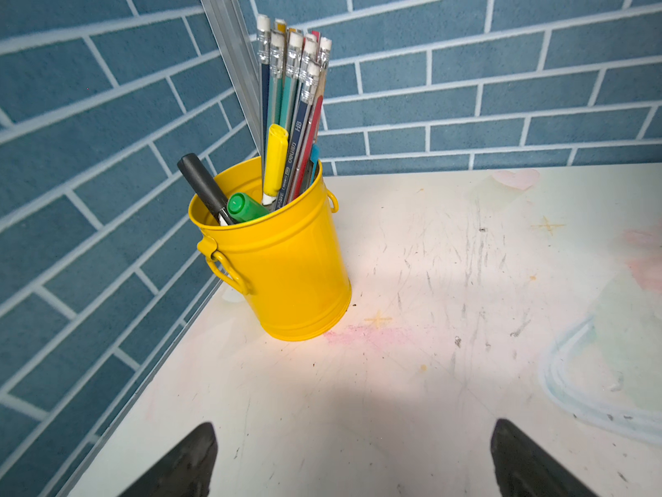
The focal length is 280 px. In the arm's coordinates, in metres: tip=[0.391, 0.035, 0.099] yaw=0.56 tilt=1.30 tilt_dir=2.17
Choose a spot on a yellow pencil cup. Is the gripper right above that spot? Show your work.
Yellow pencil cup: pixel (274, 258)
Spot straight below the gripper: (378, 491)
Error right in the picture ≈ -0.055 m
Error up in the picture ≈ 0.104 m
Picture right, in the arm's axes = (cos(yaw), sin(yaw)) = (cos(0.56), sin(0.56)) = (0.847, 0.531)
Picture up, in the arm's axes = (-sin(yaw), cos(yaw)) = (-0.531, 0.847)
Move = error right × picture right + error up × picture up = -0.055 × (0.847, 0.531) + 0.104 × (-0.531, 0.847) = (-0.102, 0.059) m
Goal = tip + move = (0.391, 0.035) + (-0.102, 0.059) = (0.289, 0.094) m
Distance to move = √((-0.102)² + 0.059²) = 0.118 m
Lined up (within 0.02 m)? 0.118 ≥ 0.02, so no
